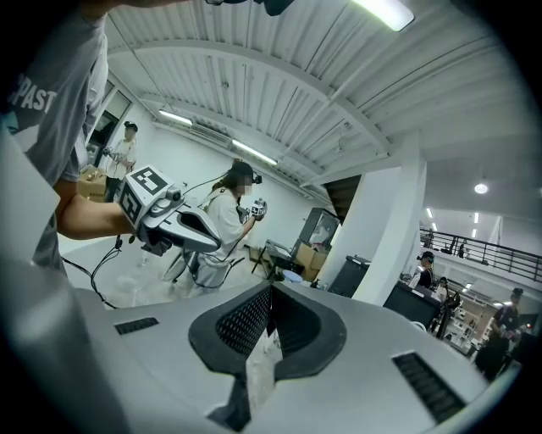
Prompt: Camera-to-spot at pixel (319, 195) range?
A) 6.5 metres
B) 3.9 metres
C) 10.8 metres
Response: B

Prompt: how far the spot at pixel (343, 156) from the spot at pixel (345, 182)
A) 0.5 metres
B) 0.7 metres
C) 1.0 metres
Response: B

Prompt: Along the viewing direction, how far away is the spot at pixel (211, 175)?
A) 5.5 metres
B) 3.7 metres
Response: B

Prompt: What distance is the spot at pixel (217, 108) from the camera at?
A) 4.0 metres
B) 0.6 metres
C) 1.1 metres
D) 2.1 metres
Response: D

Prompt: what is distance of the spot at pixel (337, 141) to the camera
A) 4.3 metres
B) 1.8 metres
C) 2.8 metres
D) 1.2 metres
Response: B

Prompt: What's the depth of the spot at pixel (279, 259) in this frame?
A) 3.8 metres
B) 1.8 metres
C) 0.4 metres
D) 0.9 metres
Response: B

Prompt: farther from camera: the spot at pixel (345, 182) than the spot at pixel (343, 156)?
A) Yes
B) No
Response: A

